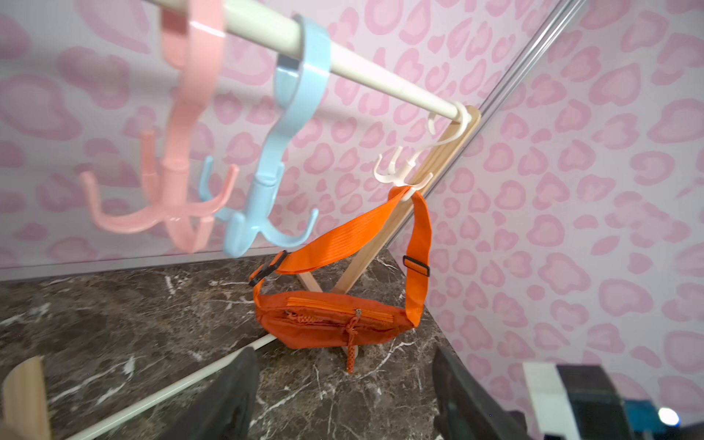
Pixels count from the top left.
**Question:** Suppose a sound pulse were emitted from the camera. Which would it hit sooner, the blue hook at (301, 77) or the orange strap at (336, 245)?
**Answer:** the blue hook

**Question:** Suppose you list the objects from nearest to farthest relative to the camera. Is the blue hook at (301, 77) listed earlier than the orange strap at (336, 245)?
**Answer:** yes

